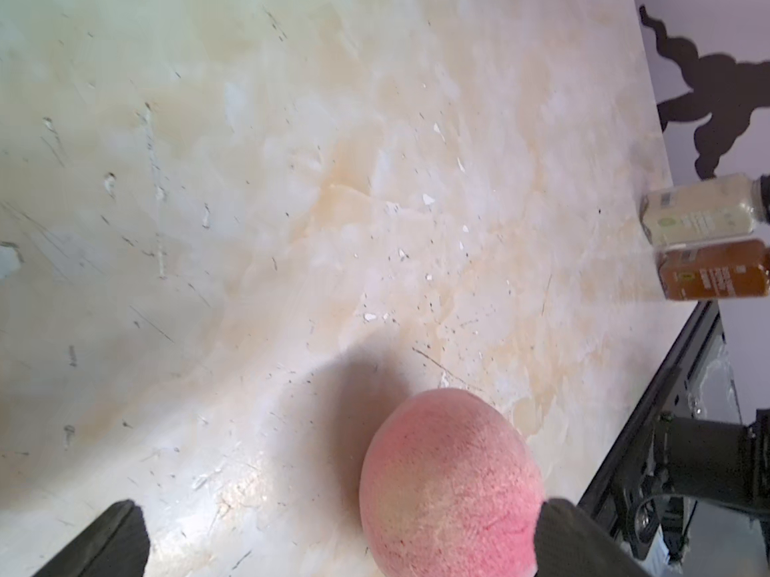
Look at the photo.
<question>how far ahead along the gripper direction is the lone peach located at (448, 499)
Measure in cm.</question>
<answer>4.2 cm</answer>
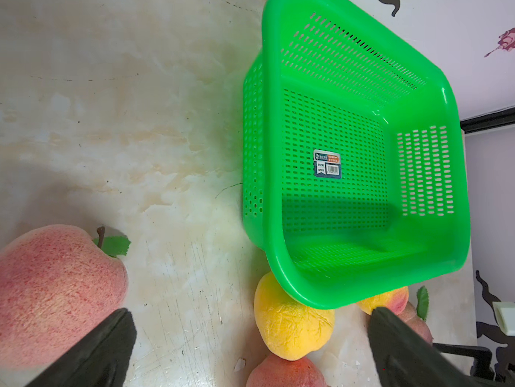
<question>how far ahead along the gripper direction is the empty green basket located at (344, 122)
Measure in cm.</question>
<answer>30.8 cm</answer>
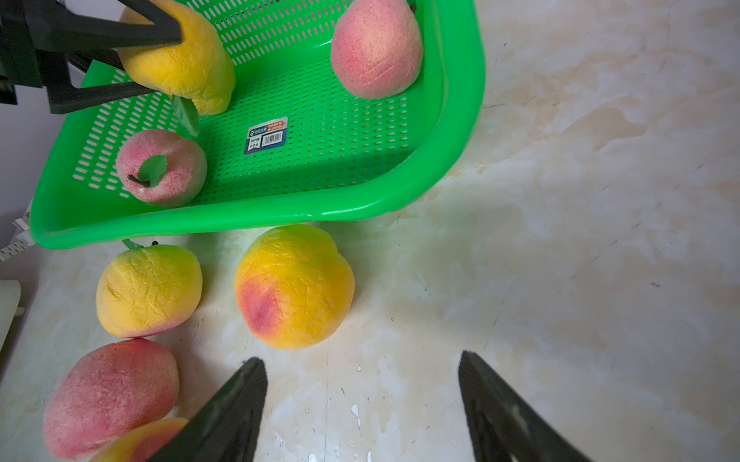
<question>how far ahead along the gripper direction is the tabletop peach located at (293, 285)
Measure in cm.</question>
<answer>5.8 cm</answer>
